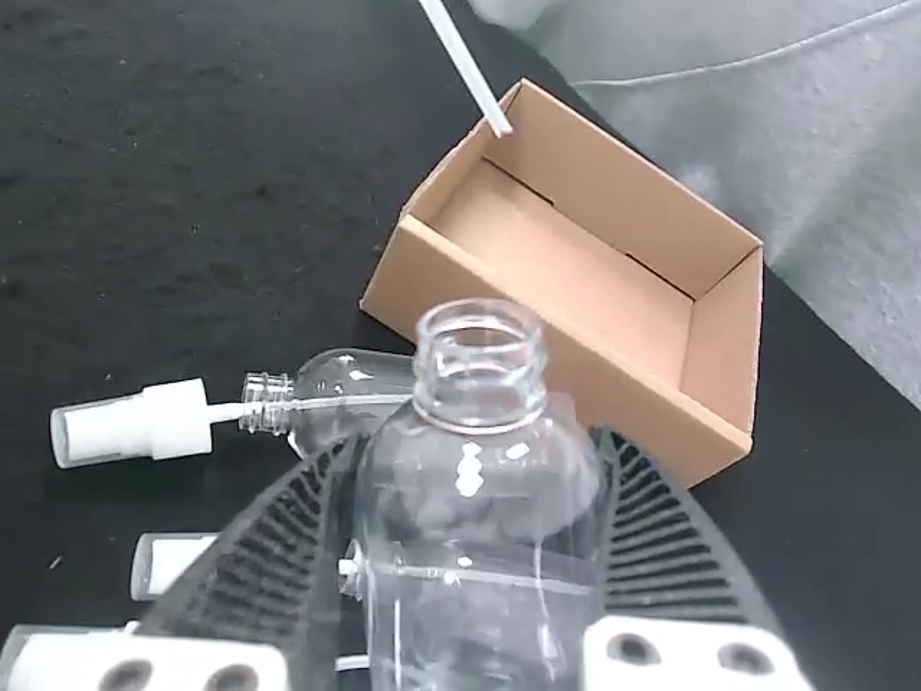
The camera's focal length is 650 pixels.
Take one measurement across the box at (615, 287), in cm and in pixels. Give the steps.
Actual size ≈ 15.6 cm
Edge pixels: (420, 184), (758, 364)
Apparent size = sqrt((758 - 420)^2 + (364 - 184)^2) = 383 px
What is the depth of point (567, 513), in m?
0.104
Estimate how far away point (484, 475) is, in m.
0.104
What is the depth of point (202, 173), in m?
0.268
